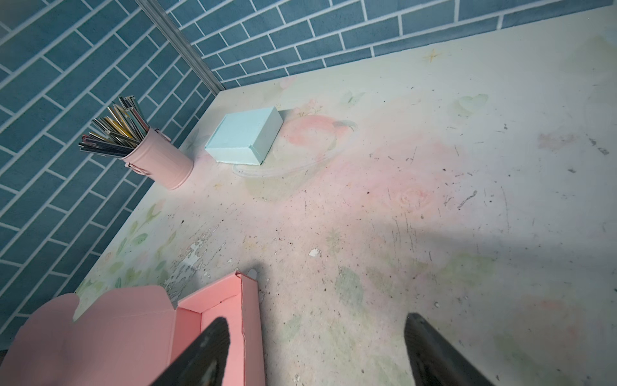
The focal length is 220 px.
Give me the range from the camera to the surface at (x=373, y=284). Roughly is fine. approximately 241 mm
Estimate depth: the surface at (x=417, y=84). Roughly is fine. approximately 363 mm
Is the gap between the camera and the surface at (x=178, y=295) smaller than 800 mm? yes
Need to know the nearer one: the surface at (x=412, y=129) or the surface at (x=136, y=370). the surface at (x=136, y=370)
